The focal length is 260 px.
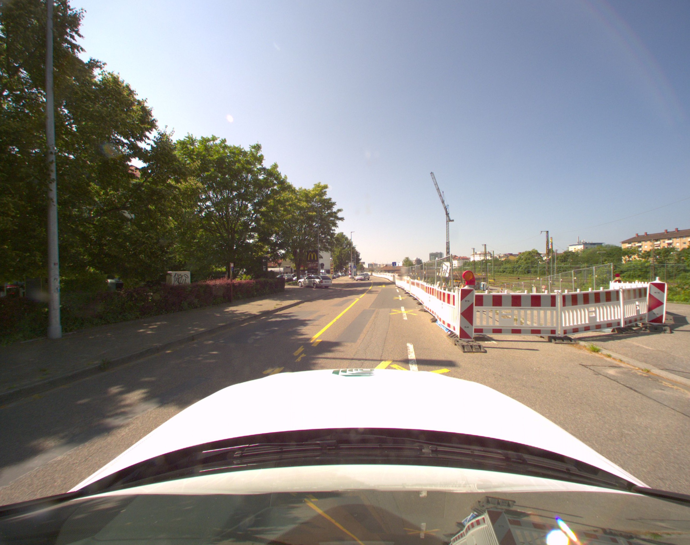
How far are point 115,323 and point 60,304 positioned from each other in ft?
5.40

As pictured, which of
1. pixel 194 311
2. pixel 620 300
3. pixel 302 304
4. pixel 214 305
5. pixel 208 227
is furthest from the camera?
pixel 208 227

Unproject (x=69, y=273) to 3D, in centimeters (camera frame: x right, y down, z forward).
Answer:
(-1037, 11, 957)

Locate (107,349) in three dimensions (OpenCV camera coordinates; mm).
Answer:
(-5021, 1602, 5361)

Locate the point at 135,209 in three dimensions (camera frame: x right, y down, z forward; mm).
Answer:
(-7337, -2076, 8830)

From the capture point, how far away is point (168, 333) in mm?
6786

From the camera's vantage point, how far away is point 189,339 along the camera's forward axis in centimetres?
640

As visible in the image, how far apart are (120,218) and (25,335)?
569 centimetres

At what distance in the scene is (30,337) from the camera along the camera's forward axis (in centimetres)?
576

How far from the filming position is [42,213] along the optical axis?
6.45 metres

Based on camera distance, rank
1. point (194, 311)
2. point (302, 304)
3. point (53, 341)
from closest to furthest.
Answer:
point (53, 341) < point (194, 311) < point (302, 304)

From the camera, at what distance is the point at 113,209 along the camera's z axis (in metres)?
8.85

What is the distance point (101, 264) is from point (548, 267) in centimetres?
7572

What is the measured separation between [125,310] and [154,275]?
2.17 metres

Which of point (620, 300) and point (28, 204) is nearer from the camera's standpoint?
point (28, 204)

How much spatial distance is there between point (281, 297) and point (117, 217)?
9.16 meters

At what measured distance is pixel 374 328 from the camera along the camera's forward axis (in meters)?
7.05

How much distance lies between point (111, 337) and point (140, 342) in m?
1.16

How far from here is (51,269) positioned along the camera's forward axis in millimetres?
6028

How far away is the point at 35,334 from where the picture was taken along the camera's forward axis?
5901 millimetres

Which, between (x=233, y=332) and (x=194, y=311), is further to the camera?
(x=194, y=311)

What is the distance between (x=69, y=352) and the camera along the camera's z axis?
198 inches

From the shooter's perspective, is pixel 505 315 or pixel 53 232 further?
pixel 505 315
